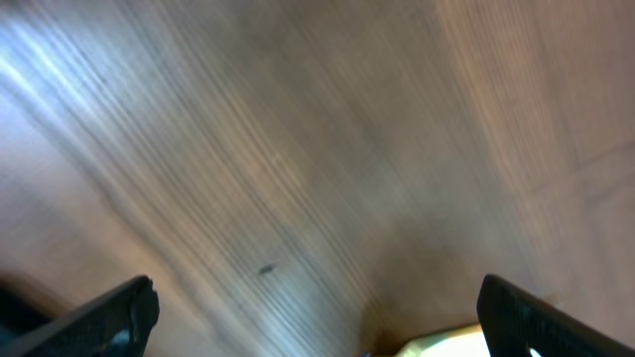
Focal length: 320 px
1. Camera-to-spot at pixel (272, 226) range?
9 inches.
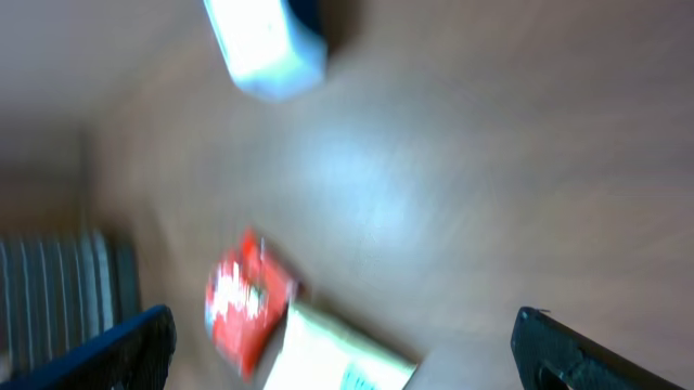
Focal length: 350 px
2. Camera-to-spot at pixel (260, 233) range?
16 inches.
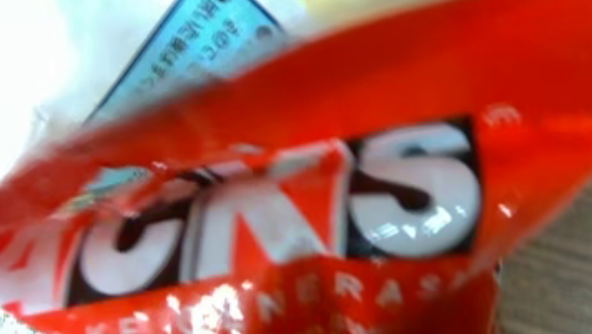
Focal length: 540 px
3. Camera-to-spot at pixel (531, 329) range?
4 inches.
